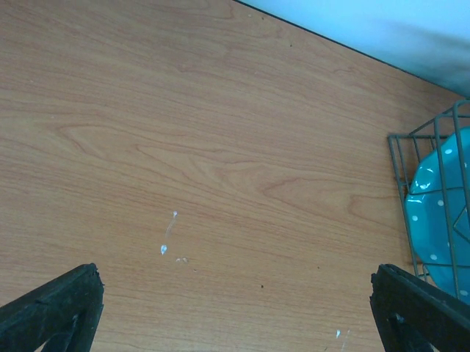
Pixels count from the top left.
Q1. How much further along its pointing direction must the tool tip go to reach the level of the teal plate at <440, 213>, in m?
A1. 0.204 m forward.

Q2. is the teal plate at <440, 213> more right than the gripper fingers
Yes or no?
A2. yes

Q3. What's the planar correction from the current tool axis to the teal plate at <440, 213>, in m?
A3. 0.231 m right; 0.099 m down.

